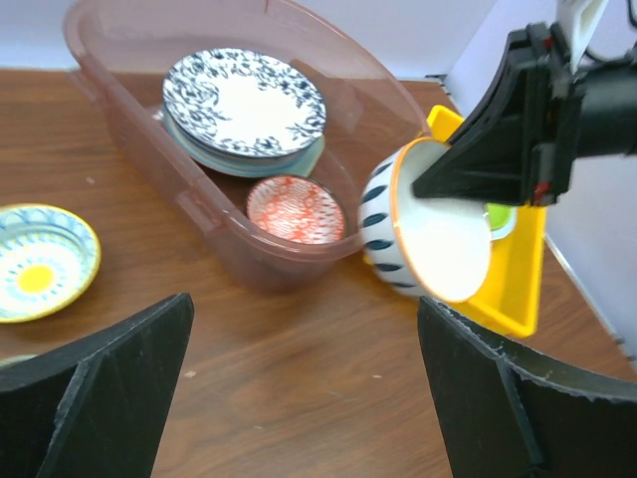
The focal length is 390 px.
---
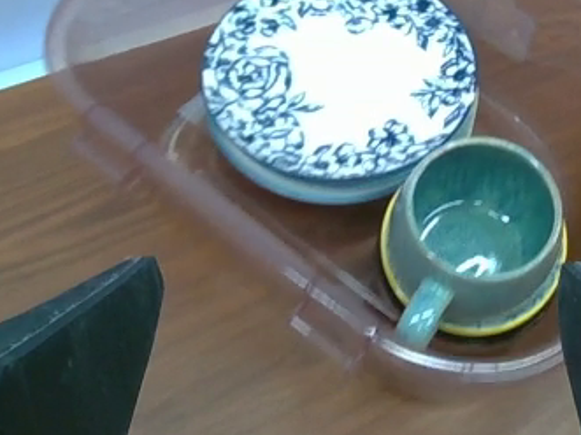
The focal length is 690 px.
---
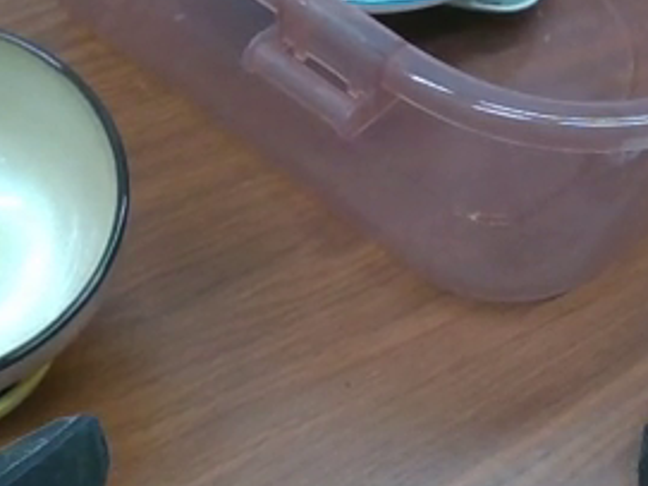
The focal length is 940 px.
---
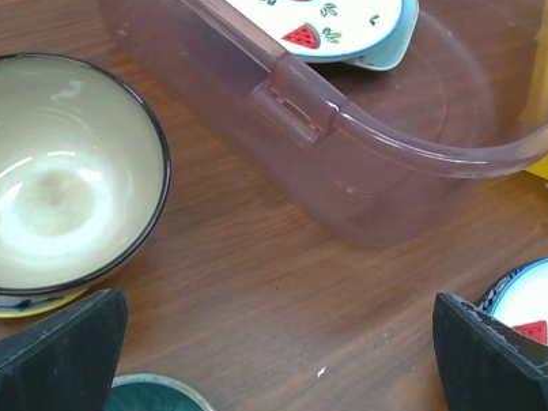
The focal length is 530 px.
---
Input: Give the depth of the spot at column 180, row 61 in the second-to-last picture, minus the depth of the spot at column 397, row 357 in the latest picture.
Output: 72 millimeters
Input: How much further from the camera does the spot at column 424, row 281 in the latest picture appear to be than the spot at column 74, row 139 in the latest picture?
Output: 93 millimeters
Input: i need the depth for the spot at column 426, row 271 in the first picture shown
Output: 267 millimeters
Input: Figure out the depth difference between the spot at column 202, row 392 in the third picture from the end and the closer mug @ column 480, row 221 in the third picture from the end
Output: 70 millimeters
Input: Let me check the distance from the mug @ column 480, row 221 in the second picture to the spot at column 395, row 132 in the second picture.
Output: 112 millimeters
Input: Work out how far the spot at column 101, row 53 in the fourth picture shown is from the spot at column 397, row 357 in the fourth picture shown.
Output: 356 millimeters
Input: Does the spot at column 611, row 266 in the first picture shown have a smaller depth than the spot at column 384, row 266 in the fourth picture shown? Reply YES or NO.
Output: NO
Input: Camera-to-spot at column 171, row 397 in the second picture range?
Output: 507 millimeters
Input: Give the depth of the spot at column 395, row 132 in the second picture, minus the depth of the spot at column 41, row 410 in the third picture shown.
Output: 118 millimeters
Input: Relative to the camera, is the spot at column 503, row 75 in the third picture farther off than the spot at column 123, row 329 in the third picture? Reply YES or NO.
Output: YES
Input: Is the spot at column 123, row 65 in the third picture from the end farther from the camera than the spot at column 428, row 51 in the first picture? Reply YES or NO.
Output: NO
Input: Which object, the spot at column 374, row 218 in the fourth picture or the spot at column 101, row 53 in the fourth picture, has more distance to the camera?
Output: the spot at column 101, row 53 in the fourth picture
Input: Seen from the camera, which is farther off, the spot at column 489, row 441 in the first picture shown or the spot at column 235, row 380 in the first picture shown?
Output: the spot at column 235, row 380 in the first picture shown
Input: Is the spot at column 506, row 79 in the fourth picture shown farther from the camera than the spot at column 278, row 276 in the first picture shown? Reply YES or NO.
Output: YES
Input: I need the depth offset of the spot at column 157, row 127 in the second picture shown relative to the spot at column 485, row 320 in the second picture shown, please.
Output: 192 millimeters
